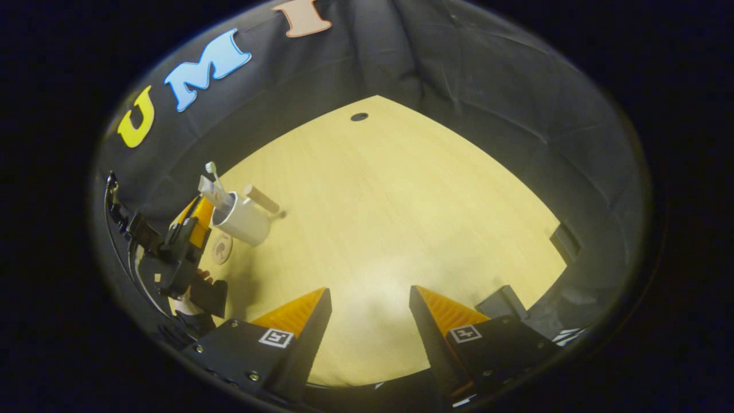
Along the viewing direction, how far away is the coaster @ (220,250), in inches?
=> 12 in.
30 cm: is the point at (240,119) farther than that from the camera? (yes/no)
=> Yes.
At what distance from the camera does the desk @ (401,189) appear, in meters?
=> 0.30 m.
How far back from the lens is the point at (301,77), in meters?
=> 0.44 m.
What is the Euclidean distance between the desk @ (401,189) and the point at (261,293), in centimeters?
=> 32 cm.
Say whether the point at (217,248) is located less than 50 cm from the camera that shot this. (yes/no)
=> Yes.
